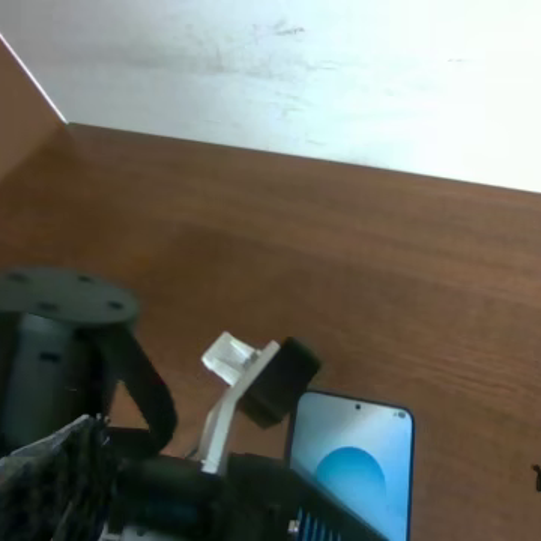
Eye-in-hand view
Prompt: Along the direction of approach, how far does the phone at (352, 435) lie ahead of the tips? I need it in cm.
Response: About 16.0 centimetres.

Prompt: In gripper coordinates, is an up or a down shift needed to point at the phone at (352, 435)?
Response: Down.

